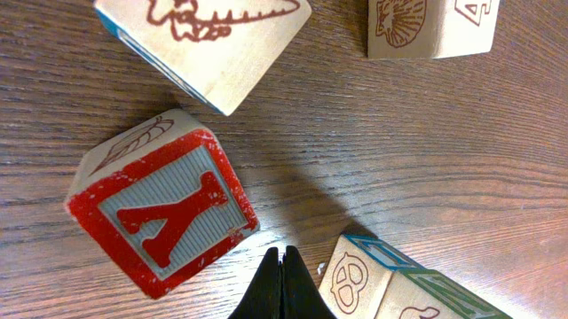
deeper object, the surface at (113, 125) vs the surface at (522, 213): the surface at (522, 213)
camera depth of the surface at (343, 89): 0.111 m
which farther the surface at (522, 23) or the surface at (139, 76): the surface at (522, 23)
distance from the surface at (341, 88) to the surface at (113, 125): 0.078 m
